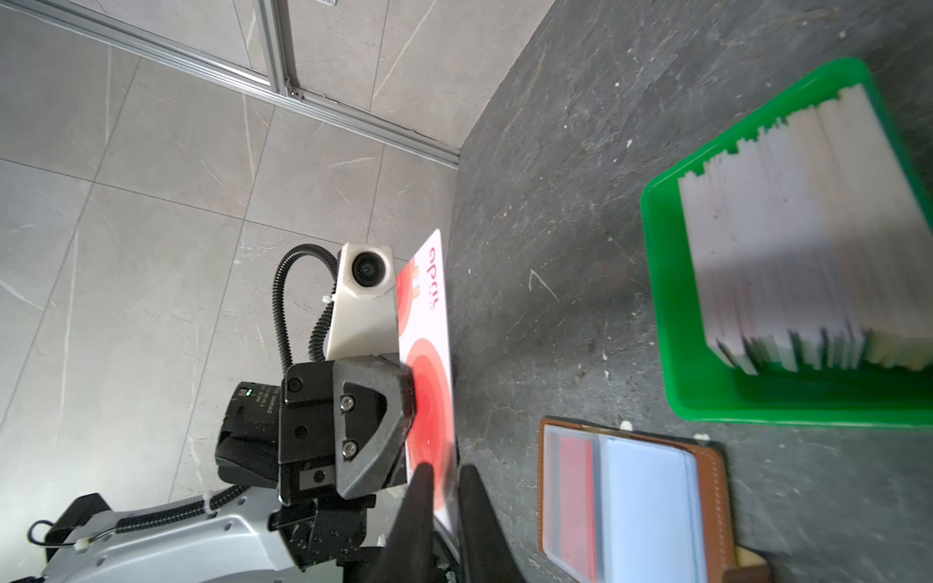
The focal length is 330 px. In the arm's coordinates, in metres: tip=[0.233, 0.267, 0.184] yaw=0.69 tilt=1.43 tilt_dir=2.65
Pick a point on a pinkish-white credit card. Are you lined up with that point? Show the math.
Pinkish-white credit card: at (423, 294)
Where the gripper would land if lowered vertically: (810, 510)
Gap right in the image ≈ 0.010 m (measured parallel to the ground, though from here the point appears left of the landing spot)
Gap up in the image ≈ 0.054 m
Image right, in the arm's axes = (cos(yaw), sin(yaw)) = (cos(0.69), sin(0.69)) = (0.771, 0.637)
Image up, in the arm's axes = (-sin(yaw), cos(yaw)) = (-0.637, 0.771)
Move = gap right × image right + gap up × image up = 0.010 × (0.771, 0.637) + 0.054 × (-0.637, 0.771) = (-0.027, 0.048) m
New position = tip + move = (0.233, 0.267) + (-0.027, 0.048) = (0.206, 0.315) m
Length of the move = √((-0.027)² + 0.048²) = 0.055 m
Lined up (within 0.02 m)? 0.055 ≥ 0.02, so no
